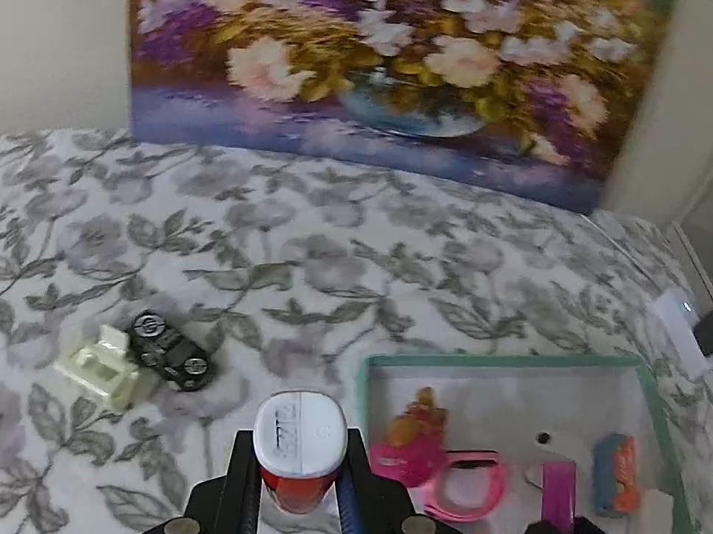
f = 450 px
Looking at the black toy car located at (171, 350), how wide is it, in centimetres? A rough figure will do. About 3 cm.
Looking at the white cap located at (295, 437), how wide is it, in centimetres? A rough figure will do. About 2 cm.
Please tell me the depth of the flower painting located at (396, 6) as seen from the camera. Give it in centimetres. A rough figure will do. About 35 cm.
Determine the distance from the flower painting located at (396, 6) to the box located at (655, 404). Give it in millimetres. About 456 mm.
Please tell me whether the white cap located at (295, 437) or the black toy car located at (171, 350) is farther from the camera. The black toy car.
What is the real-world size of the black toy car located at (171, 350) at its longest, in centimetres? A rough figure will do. About 7 cm.
